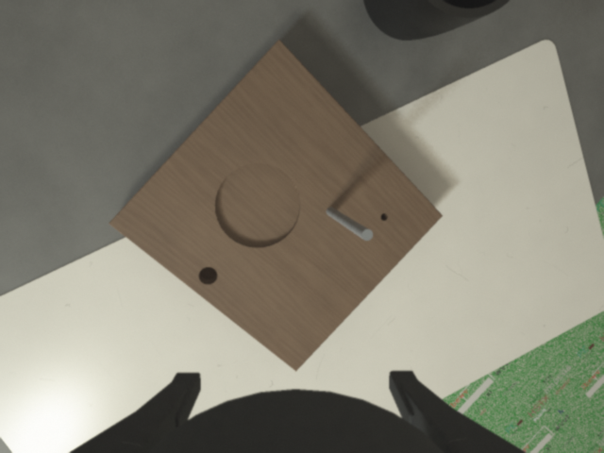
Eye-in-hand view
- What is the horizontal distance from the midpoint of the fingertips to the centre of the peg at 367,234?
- 2.3 in
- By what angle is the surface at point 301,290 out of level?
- 0°
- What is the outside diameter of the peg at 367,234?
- 0.2 in
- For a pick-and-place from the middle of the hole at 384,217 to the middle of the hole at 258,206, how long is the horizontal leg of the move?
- 3.2 in
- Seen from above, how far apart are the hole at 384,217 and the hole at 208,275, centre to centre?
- 4.6 in
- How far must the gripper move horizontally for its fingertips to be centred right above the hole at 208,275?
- 1.3 in
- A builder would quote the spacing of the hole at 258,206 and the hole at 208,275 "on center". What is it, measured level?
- 2.0 in
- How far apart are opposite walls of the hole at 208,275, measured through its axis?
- 0.4 in
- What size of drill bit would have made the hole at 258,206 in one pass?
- 2.0 in
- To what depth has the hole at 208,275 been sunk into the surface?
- 0.4 in
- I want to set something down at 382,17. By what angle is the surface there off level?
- 84°
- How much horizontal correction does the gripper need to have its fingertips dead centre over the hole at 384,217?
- 3.4 in
